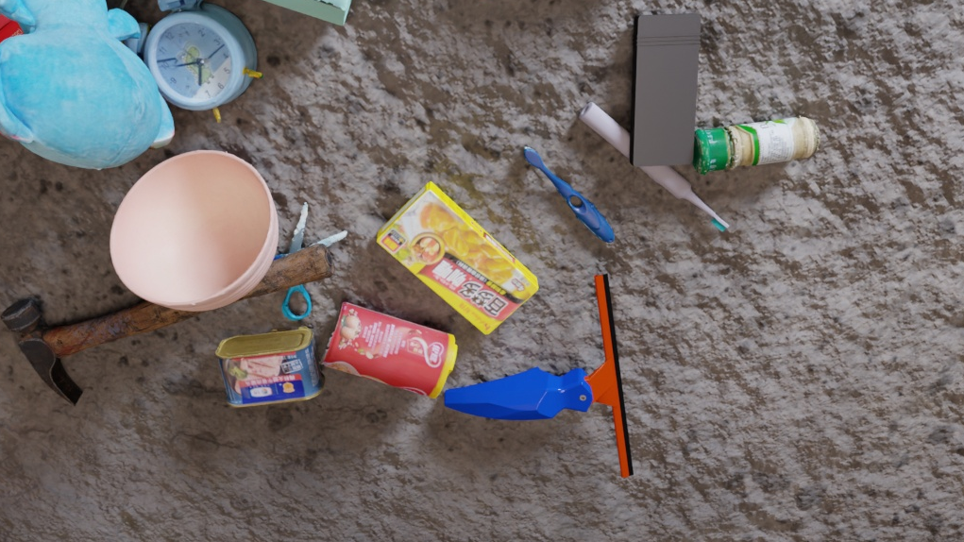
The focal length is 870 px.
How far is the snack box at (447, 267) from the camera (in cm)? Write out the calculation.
Opposite edges: (400, 208), (514, 311)
True span parallel to the image plane ≈ 15.1 cm
Span in the image = √((514 − 400)² + (311 − 208)²) = 154 px
Distance = focal length × true span ÷ span in the image = 870 × 15.1 ÷ 154 = 85.3 cm
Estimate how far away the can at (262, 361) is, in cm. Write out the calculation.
Opposite edges: (221, 375), (317, 362)
True span parallel to the image plane ≈ 9.7 cm
Span in the image = √((317 − 221)² + (375 − 362)²) = 97 px
Distance = focal length × true span ÷ span in the image = 870 × 9.7 ÷ 97 = 87.0 cm
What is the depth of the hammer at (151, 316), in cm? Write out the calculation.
Opposite edges: (45, 384), (324, 244)
True span parallel to the image plane ≈ 30.6 cm
Span in the image = √((324 − 45)² + (384 − 244)²) = 312 px
Distance = focal length × true span ÷ span in the image = 870 × 30.6 ÷ 312 = 85.3 cm
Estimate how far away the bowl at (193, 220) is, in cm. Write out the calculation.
Opposite edges: (110, 232), (278, 232)
True span parallel to the image plane ≈ 15.2 cm
Span in the image = 278 − 110 = 168 px
Distance = focal length × true span ÷ span in the image = 870 × 15.2 ÷ 168 = 78.7 cm
